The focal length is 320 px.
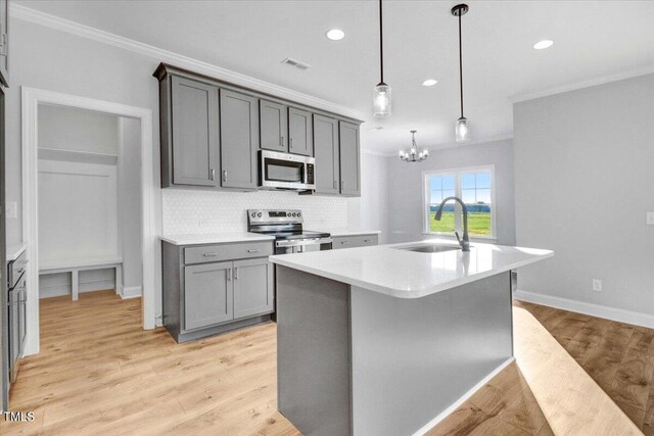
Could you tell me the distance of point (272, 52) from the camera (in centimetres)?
304

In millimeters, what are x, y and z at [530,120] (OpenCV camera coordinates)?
(2562, -1220, 4055)

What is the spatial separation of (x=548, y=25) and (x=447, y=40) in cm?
76

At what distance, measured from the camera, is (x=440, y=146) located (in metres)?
7.16

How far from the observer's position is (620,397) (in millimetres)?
1969

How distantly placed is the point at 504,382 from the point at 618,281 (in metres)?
2.33

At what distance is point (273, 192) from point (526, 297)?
3454 mm

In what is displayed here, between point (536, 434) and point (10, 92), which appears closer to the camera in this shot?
point (536, 434)

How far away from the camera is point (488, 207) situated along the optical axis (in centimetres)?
653

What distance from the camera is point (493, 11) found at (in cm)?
241

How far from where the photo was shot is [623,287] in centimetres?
338

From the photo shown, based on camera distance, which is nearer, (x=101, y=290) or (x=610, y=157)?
(x=610, y=157)

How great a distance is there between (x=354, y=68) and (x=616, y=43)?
235cm

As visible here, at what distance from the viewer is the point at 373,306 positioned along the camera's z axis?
143 cm

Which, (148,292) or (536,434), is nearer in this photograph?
(536,434)

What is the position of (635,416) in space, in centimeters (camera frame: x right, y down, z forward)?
(171, 110, 179)

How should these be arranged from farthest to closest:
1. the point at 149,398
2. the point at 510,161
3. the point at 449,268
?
the point at 510,161 → the point at 149,398 → the point at 449,268

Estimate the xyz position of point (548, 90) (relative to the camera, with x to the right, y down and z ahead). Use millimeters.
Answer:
(2648, -1529, 3861)

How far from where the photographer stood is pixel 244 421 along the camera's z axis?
1755 millimetres

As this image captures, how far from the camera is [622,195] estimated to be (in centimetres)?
340

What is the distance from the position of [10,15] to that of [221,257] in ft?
7.94

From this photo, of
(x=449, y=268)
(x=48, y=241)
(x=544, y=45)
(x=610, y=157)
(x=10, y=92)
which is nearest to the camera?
(x=449, y=268)

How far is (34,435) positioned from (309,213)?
327 cm
